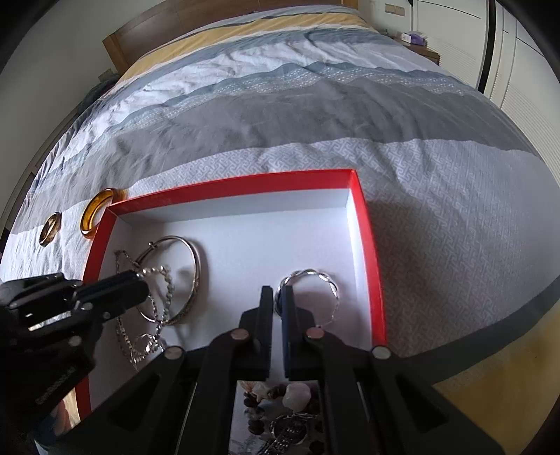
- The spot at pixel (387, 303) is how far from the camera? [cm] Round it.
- roughly 11cm
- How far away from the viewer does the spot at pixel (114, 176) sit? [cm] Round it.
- roughly 24cm
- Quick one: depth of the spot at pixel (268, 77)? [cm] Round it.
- roughly 29cm
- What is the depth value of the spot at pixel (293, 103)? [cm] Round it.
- roughly 23cm
